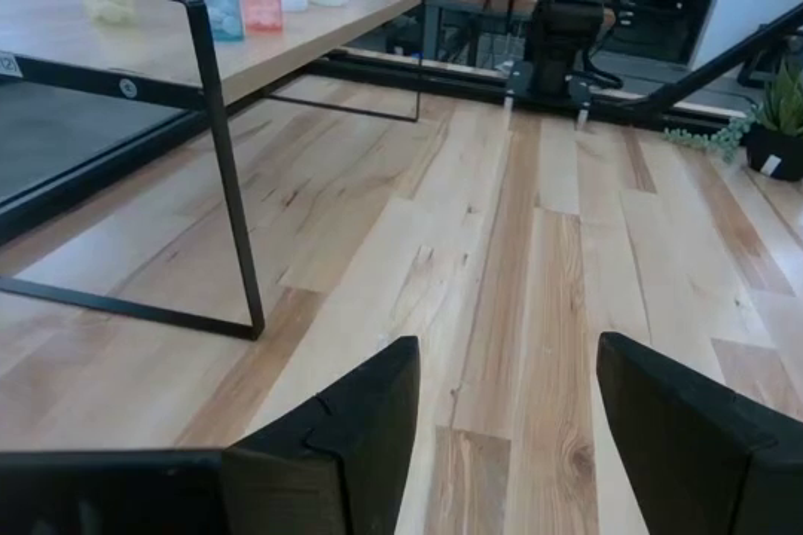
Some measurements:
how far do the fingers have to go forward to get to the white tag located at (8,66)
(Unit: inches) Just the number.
5
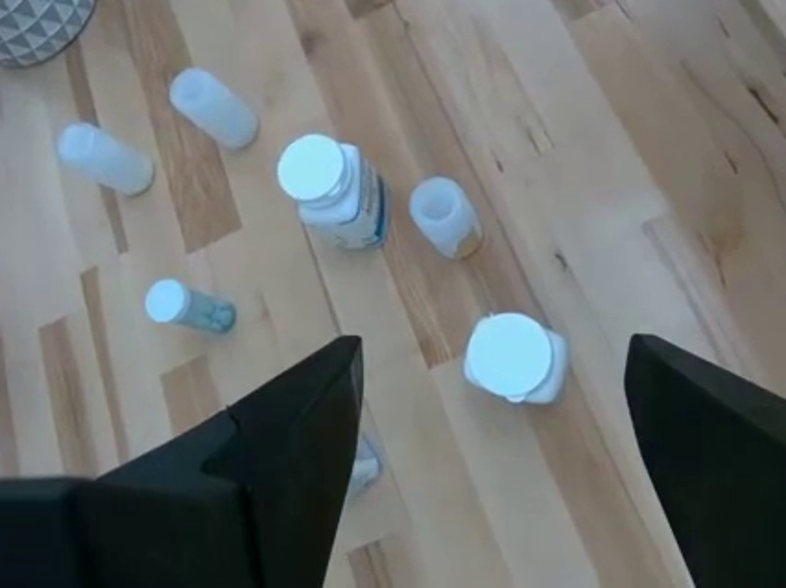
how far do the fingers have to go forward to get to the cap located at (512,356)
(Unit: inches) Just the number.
6
